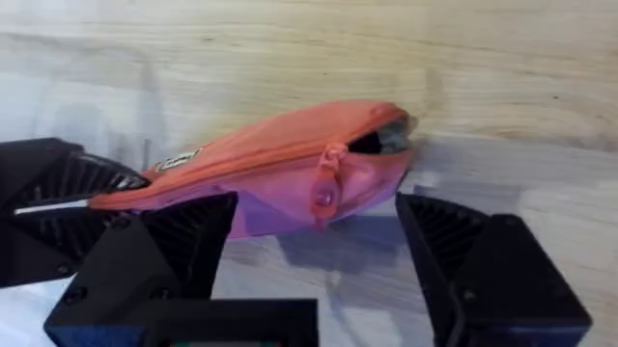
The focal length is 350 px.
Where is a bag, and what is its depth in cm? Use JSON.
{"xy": [314, 163], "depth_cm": 20.0}
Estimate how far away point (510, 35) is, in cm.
25.2
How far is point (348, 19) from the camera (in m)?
0.29
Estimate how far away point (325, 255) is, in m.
0.28
